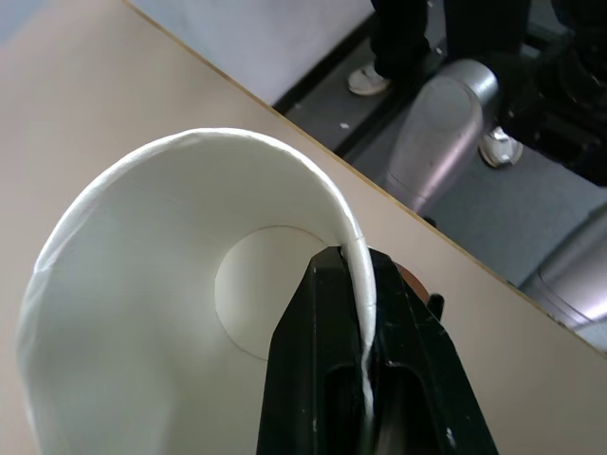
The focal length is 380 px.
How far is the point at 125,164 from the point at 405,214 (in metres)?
0.22

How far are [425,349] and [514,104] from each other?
38.1cm

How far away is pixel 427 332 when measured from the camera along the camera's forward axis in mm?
61

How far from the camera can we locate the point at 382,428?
0.06 m

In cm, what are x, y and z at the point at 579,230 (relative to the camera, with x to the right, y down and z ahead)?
(29.9, 0.2, 40.2)

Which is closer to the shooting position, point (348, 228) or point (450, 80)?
point (348, 228)

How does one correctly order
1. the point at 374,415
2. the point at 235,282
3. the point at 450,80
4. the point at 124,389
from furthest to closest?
the point at 450,80
the point at 235,282
the point at 124,389
the point at 374,415

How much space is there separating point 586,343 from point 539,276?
0.27 m

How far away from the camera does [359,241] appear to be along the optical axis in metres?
0.07

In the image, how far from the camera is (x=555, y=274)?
1.396ft

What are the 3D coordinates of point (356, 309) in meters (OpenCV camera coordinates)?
(0.009, 0.014, 0.066)

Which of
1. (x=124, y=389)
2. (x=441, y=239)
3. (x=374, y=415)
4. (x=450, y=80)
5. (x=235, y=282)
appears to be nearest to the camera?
(x=374, y=415)

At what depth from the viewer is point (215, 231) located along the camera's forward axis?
123 millimetres

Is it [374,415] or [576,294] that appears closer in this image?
[374,415]

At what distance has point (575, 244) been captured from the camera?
404 millimetres

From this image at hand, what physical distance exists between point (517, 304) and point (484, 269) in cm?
2.8

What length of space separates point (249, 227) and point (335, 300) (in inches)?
2.82

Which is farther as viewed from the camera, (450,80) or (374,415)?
(450,80)

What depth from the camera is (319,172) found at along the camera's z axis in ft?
0.23

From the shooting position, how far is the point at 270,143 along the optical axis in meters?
0.07

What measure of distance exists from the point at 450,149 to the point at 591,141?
13.9 centimetres

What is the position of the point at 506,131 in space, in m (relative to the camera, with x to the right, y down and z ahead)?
(0.208, -0.101, 0.380)

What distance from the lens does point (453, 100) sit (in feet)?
1.32
